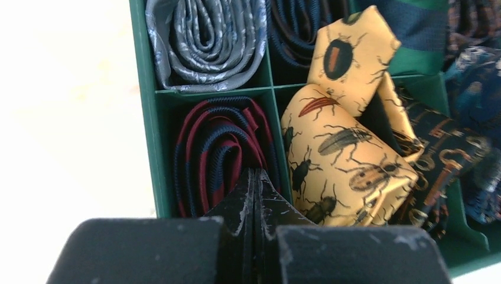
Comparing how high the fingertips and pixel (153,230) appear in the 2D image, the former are higher.
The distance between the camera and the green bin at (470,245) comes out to 7 inches.
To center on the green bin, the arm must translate right.
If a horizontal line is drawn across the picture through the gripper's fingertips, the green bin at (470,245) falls below it.
